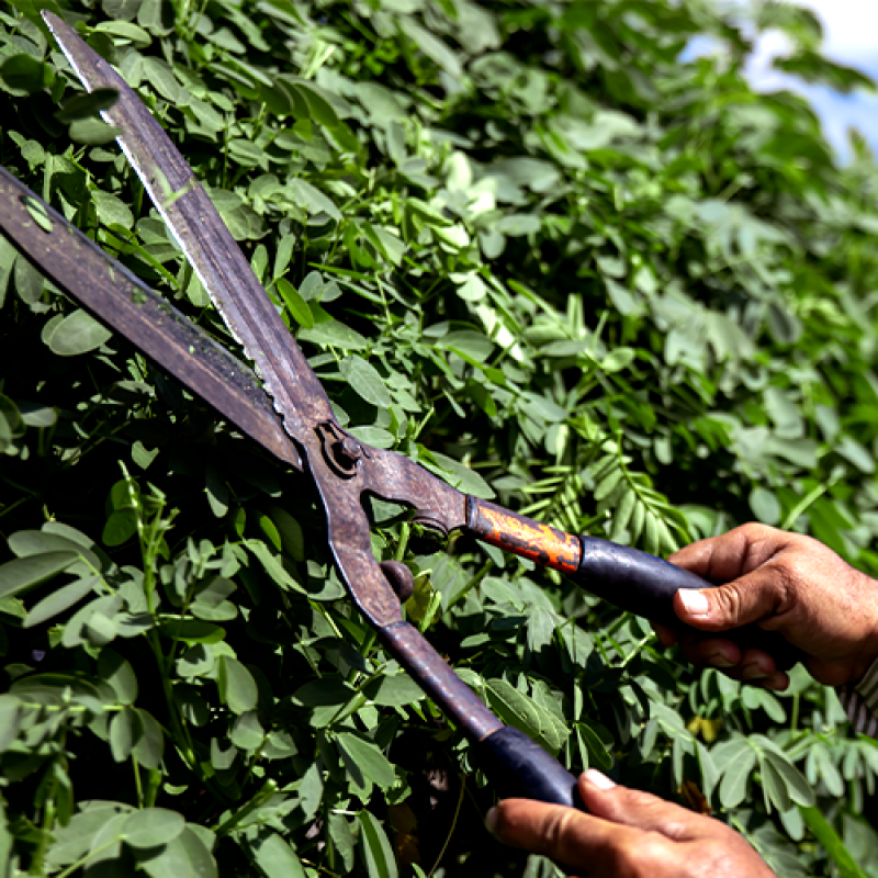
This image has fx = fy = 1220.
At full length, the green leaf near <526, 715> measures close to 5 cm.
The estimated width of the black rubber grip near <659, 592> is 3 cm.
The real-world length of the orange tape on handle comes to approximately 6 cm.
When sizing up the black rubber grip near <659, 592> and the metal blade near <204, 243>, the larger one is the metal blade.
The metal blade near <204, 243> sits 59 cm from the camera.
The camera sees the green leaf near <526, 715> at a depth of 59 cm.
